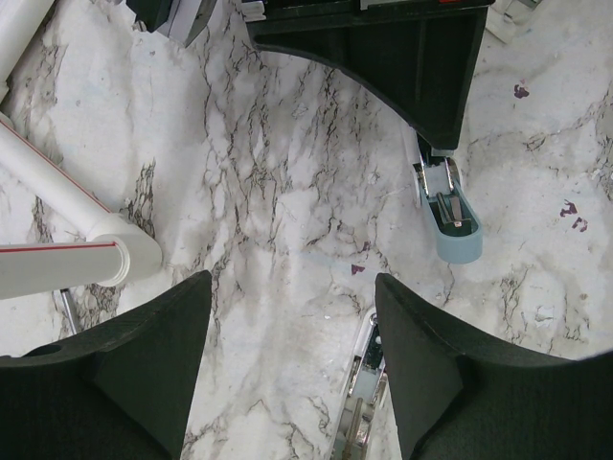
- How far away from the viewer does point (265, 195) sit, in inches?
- Depth: 10.5 in.
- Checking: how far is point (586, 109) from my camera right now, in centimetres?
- I'd estimate 22.7 cm.
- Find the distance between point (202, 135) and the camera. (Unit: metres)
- The camera is 0.274 m from point (202, 135).
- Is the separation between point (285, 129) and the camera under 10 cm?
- No
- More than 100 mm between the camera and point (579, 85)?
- Yes
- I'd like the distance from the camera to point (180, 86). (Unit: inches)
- About 10.9 in.
